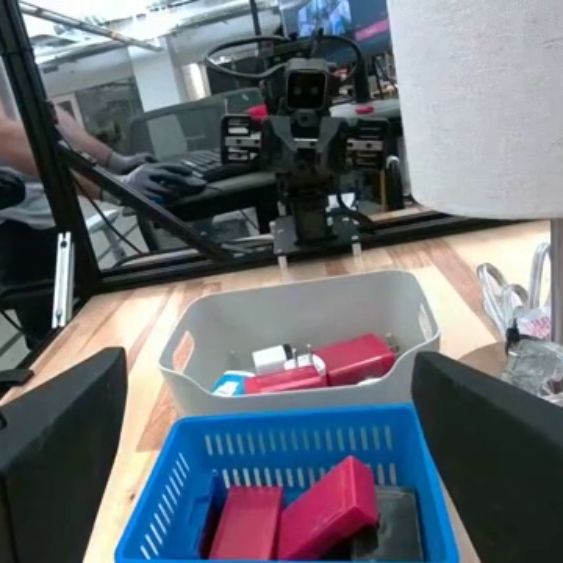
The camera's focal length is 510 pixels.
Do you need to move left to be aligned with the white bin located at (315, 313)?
no

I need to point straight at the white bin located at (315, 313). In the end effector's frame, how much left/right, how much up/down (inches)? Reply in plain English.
To center the white bin located at (315, 313) on the tool axis, the gripper moves 2.8 in to the right and 5.1 in down.

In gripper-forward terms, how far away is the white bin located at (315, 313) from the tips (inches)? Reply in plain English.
Measured along the approach axis, the fingertips are short of the white bin located at (315, 313) by 12.6 in.

